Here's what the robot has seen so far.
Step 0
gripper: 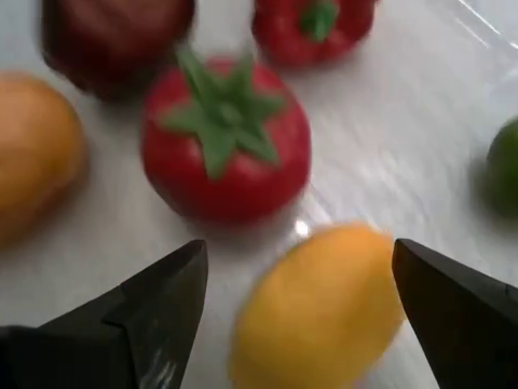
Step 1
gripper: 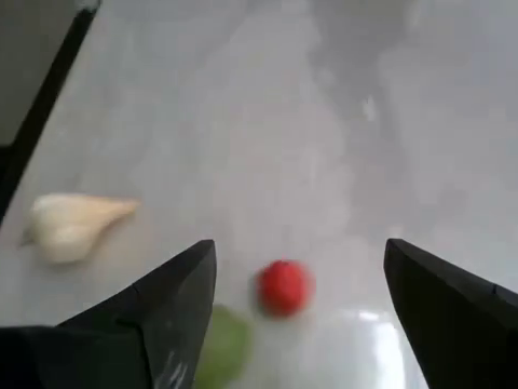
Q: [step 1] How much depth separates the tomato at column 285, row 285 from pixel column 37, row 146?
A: 4.0 inches
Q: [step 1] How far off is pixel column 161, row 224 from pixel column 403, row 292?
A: 7.8 inches
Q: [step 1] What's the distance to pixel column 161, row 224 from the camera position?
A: 10.2 inches
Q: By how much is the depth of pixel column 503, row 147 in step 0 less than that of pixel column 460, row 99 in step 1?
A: 6.3 inches
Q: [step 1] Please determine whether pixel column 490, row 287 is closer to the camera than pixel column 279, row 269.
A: Yes
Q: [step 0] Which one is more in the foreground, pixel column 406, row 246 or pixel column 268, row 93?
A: Pixel column 406, row 246
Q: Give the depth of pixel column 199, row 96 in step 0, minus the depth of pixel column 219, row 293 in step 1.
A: -4.6 inches
